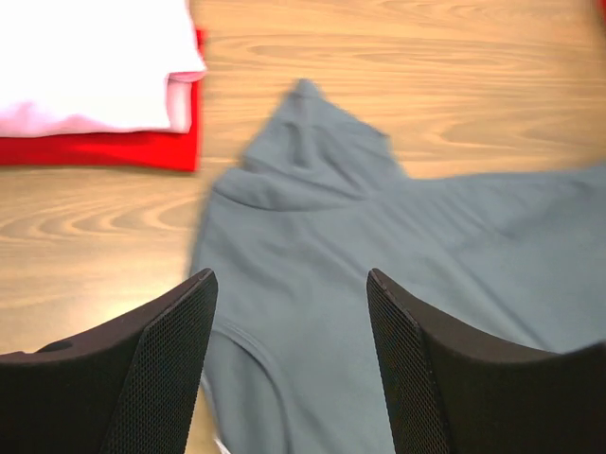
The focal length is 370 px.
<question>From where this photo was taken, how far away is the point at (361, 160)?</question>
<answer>36.6 cm.</answer>
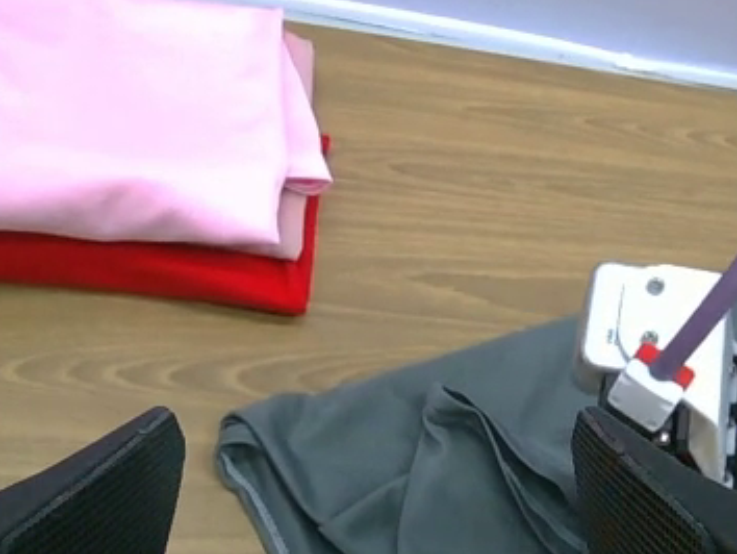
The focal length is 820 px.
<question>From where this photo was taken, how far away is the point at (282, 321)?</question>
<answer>47.4 cm.</answer>
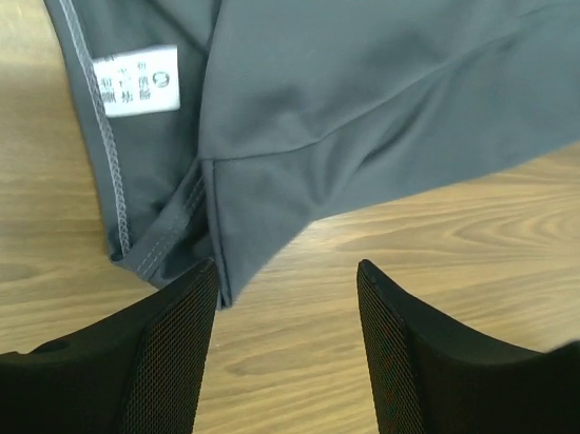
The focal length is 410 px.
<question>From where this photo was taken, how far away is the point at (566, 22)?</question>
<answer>27.7 cm.</answer>
